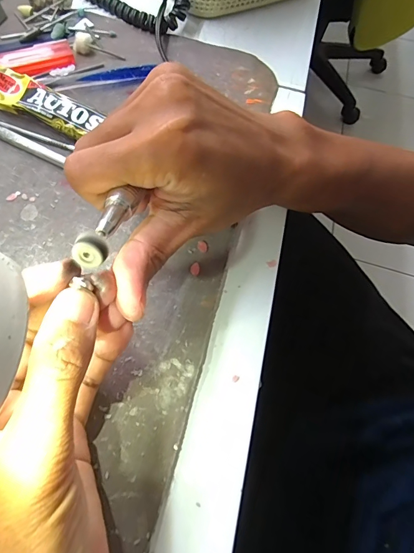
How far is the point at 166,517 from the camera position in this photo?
0.590ft

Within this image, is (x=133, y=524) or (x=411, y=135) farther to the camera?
(x=411, y=135)

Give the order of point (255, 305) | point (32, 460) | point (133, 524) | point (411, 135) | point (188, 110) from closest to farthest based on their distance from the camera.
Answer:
point (32, 460) < point (188, 110) < point (133, 524) < point (255, 305) < point (411, 135)

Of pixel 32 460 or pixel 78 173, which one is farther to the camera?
pixel 78 173

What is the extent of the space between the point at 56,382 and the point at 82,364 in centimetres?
1.1

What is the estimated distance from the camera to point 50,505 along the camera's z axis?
0.360 feet

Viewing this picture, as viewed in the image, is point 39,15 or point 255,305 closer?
point 255,305

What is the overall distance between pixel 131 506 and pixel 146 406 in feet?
0.126

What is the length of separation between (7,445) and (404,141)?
1.688 meters

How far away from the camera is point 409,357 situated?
519mm

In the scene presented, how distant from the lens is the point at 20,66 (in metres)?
0.248

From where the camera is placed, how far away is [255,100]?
0.923 feet

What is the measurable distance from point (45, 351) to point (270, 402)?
0.394 m

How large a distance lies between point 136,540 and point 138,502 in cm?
1.3

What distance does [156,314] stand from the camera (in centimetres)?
20.7

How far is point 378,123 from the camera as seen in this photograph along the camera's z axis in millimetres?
1389

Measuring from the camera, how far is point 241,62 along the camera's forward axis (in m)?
0.296

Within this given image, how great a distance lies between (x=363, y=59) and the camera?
1387 mm

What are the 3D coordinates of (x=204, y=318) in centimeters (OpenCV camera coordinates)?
(-0.4, 2.0, 21.2)

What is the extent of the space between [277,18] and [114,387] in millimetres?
359

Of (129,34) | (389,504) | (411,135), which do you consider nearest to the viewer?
(129,34)

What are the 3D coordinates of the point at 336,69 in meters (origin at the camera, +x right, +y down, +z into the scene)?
(0.481, -0.793, 1.387)

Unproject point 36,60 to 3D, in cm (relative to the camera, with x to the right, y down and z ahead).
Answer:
(-13.4, -16.9, 25.2)
